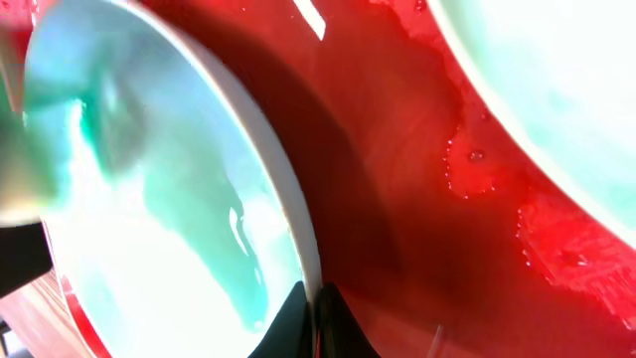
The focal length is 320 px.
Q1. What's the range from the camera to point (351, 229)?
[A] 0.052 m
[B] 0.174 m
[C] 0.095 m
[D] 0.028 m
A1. C

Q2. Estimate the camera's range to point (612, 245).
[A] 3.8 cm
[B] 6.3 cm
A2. B

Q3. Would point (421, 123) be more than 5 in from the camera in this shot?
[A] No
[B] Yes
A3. A

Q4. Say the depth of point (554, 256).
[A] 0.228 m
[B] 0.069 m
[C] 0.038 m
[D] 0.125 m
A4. B

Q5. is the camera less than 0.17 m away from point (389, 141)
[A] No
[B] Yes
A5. B

